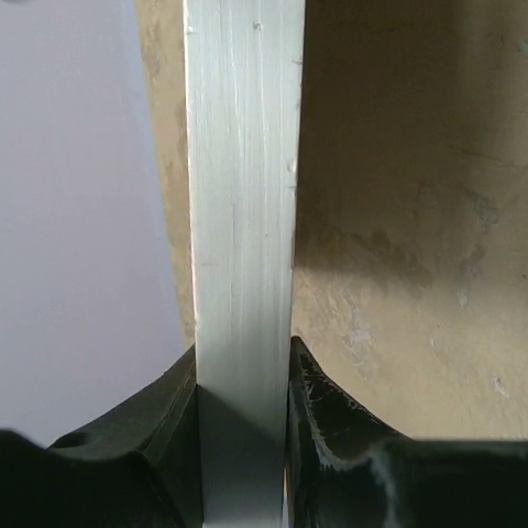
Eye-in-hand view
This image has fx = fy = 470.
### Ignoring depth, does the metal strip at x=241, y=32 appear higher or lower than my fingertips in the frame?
higher

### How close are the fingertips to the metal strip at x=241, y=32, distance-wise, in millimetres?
94 millimetres

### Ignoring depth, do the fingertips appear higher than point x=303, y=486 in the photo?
yes

